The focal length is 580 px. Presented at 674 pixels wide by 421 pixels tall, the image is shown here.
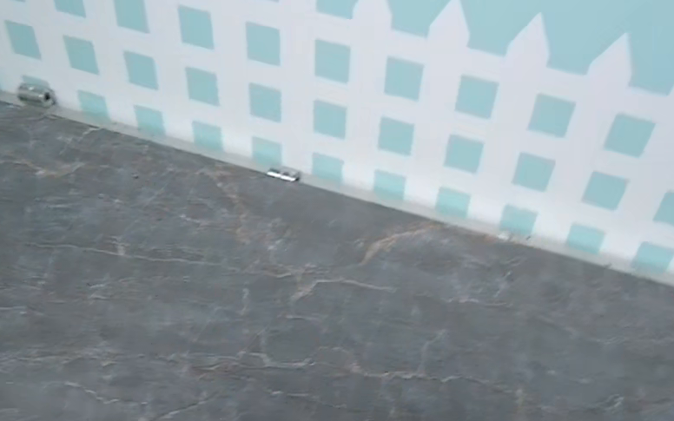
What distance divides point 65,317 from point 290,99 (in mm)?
246

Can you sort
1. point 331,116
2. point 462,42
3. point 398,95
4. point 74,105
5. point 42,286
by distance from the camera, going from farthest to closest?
point 74,105, point 331,116, point 398,95, point 462,42, point 42,286

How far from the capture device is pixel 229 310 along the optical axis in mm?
416

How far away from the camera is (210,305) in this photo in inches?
16.50

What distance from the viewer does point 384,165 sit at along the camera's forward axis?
53.4 centimetres

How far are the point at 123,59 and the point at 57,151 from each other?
0.098m

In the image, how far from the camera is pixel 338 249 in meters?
0.465

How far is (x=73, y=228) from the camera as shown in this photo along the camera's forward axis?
0.470 m

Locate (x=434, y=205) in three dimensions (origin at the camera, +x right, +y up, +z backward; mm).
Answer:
(92, 3, -538)

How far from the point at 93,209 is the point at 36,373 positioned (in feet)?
0.488

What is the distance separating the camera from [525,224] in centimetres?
51.7

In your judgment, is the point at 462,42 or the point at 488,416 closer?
the point at 488,416

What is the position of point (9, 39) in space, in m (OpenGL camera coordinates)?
(-0.304, 0.145, -0.600)

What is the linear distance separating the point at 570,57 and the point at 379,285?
21.0 centimetres

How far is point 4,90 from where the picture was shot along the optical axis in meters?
0.639

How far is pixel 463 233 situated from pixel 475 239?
0.011 metres

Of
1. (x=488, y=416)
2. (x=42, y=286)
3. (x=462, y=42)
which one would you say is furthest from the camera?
(x=462, y=42)

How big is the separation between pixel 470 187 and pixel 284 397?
0.251 metres

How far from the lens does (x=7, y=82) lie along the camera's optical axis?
0.633m

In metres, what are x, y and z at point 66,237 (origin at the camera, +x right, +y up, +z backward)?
(-0.201, -0.022, -0.462)

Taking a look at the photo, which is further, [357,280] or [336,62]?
[336,62]

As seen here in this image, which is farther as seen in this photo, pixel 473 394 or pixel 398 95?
pixel 398 95

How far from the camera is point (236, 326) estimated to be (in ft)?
1.331
